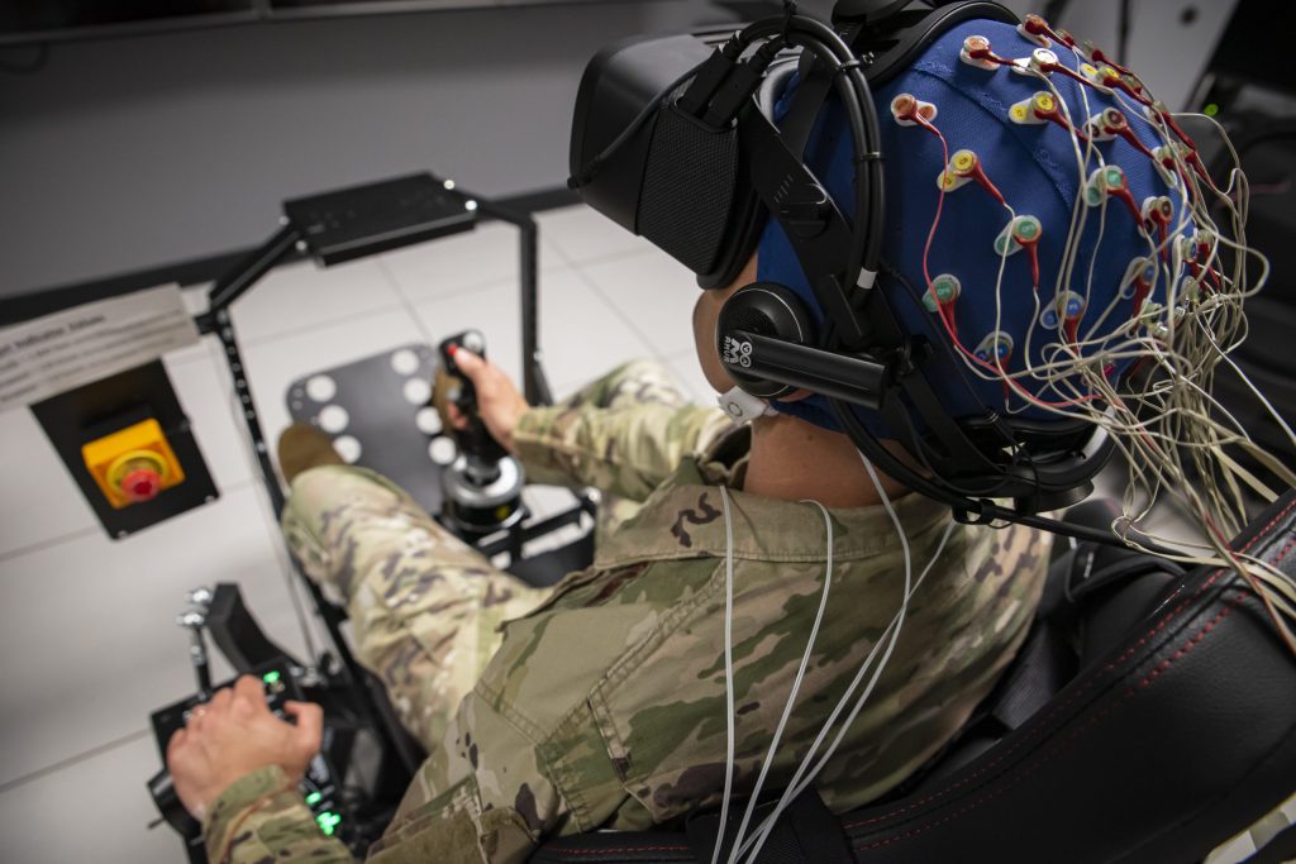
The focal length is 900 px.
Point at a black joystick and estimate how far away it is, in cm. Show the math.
Pixel: (482, 454)
Edge pixels: (453, 335), (490, 533)
Span in pixels = √((490 - 453)² + (533 - 335)²) = 201 px
Real span ≈ 24.5 cm
Depth = focal length · real span / span in pixels = 900 · 24.5 / 201 = 109.7 cm
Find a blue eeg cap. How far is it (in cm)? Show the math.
Pixel: (978, 215)
Edge pixels: (873, 429), (1065, 48)
Span in pixels = √((1065 - 873)² + (429 - 48)²) = 427 px
Real span ≈ 22.8 cm
Depth = focal length · real span / span in pixels = 900 · 22.8 / 427 = 48.1 cm
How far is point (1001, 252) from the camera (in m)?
0.473
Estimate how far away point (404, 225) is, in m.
0.885
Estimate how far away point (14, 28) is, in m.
1.490
